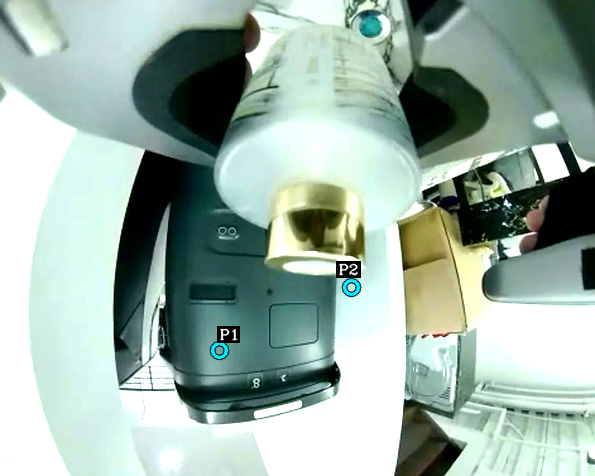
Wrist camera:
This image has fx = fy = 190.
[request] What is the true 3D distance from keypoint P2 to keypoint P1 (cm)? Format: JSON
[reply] {"result_cm": 56.2}
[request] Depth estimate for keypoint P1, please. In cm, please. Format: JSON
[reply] {"result_cm": 41.3}
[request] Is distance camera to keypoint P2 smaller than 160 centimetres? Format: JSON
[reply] {"result": true}
